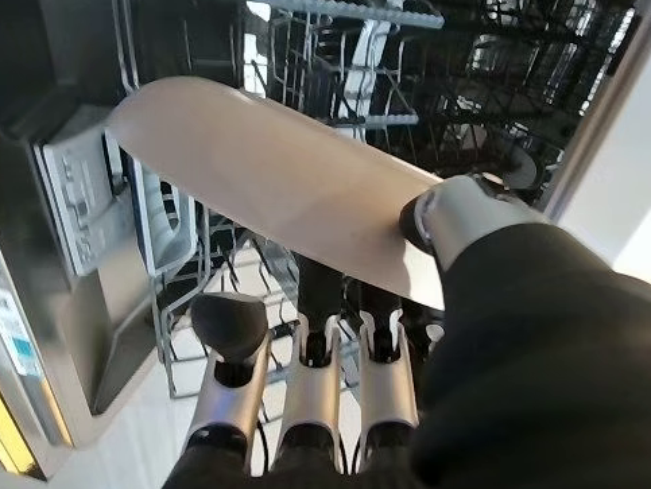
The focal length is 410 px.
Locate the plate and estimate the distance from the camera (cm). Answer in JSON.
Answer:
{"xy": [279, 189], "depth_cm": 13.7}

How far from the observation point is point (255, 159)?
14.0cm

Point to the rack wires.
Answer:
[364, 16]

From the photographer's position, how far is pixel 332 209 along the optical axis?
0.135m

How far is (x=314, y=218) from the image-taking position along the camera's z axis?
5.33 inches

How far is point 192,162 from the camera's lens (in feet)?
0.463

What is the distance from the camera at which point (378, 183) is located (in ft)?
0.450

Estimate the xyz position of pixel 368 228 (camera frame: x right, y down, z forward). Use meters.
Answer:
(0.014, -0.005, 0.134)

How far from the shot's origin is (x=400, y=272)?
0.134 meters

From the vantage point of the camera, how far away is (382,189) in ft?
0.449

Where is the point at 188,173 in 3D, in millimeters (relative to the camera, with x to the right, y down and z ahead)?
(-45, -24, 141)

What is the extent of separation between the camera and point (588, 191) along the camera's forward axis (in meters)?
0.254
